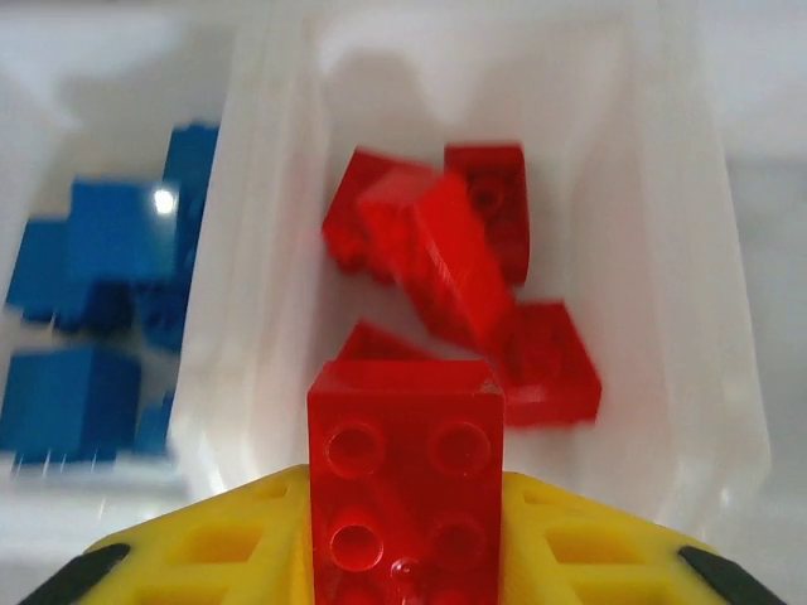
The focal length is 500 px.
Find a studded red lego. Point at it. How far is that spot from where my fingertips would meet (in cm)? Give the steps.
Where the fingertips would meet: at (406, 498), depth ≈ 9.3 cm
Studded red lego: at (405, 434), depth ≈ 7.8 cm
Ahead = object depth - fingertip depth = 7.8 - 9.3 = -1.5 cm
Right of the fingertips ≈ 0.0 cm
Down from the fingertips ≈ -1.6 cm
Distance = sqrt(ahead^2 + right^2 + down^2) = sqrt((-1.5)^2 + 0.0^2 + (-1.6)^2) = 2.2 cm
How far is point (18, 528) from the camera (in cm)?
15.8
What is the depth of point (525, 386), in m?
0.160
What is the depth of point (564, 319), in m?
0.181
